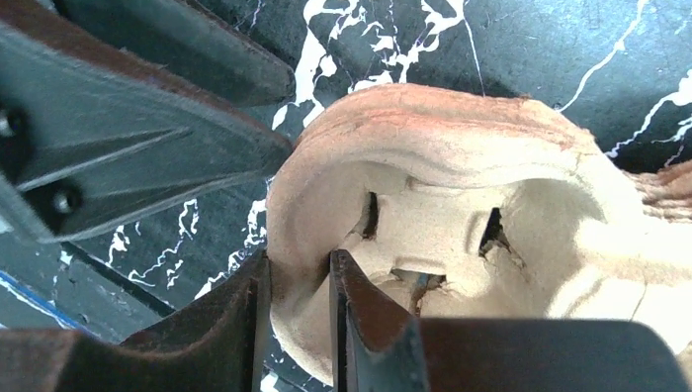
The surface at (x=184, y=247) has a depth from the camera of 0.248 meters.
The tan moulded-pulp cup carrier seen at (x=455, y=163) has a depth from the camera of 0.123 meters.
The surface at (x=326, y=238) has a depth from the camera of 0.154 meters.
The surface at (x=388, y=355) has a depth from the camera of 0.044 meters.
The surface at (x=578, y=143) has a depth from the camera of 0.120 meters.
The surface at (x=682, y=230) has a depth from the camera of 0.130 meters.
A straight line from the surface at (x=309, y=63) to the tan moulded-pulp cup carrier seen at (x=455, y=163) would be 0.092 meters long.
